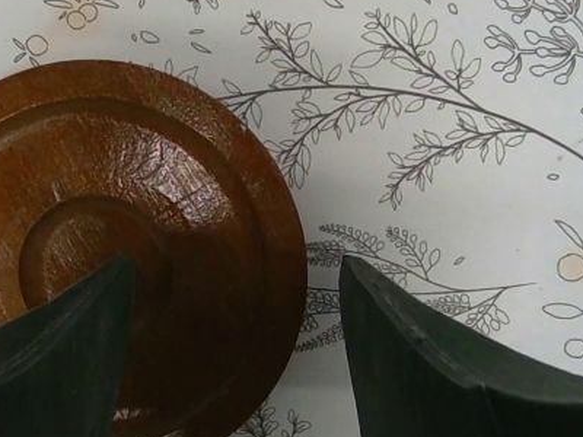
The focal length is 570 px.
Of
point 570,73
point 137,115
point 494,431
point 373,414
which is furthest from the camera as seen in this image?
point 570,73

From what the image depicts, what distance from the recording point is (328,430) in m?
0.164

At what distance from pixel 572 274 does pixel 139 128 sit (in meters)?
0.123

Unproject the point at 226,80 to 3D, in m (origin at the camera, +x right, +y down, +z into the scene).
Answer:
(-0.018, -0.037, 0.152)

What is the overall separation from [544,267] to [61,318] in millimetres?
128

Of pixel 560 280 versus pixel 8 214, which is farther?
pixel 560 280

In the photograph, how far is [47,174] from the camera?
0.455 feet

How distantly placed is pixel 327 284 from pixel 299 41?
66mm

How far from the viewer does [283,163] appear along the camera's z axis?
0.155 m

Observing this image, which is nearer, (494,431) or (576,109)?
(494,431)

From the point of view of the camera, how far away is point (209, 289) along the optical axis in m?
0.144

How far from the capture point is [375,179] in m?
0.158

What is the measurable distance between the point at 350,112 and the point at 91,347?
0.090 meters

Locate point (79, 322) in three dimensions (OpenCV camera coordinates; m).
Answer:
(-0.037, 0.018, 0.097)

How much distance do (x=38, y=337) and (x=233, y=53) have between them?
0.304 feet

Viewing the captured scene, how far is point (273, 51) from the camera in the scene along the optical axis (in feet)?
0.499

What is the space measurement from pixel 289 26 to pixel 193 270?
0.227 ft

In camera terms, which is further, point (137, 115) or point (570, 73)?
point (570, 73)

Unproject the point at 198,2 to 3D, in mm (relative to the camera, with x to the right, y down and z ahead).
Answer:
(-25, -58, 149)

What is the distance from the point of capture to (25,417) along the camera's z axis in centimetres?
7.3

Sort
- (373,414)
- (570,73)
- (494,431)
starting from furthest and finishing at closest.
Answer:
(570,73) > (373,414) > (494,431)

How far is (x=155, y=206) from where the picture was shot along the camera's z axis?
141 millimetres

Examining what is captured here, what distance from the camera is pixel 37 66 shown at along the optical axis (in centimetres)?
14.7
